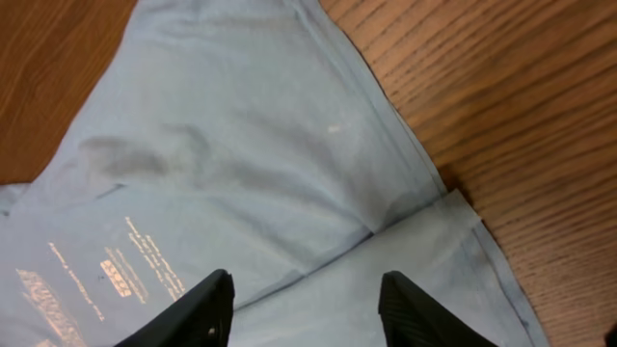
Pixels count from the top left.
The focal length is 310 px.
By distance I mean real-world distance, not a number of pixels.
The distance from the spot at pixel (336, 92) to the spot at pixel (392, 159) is 2.1 in.
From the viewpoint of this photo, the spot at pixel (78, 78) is 10.1 in away.
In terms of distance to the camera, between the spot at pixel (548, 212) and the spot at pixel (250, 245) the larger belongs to the spot at pixel (250, 245).
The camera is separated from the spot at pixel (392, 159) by 7.4 in.
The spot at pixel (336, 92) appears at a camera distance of 7.4 in.
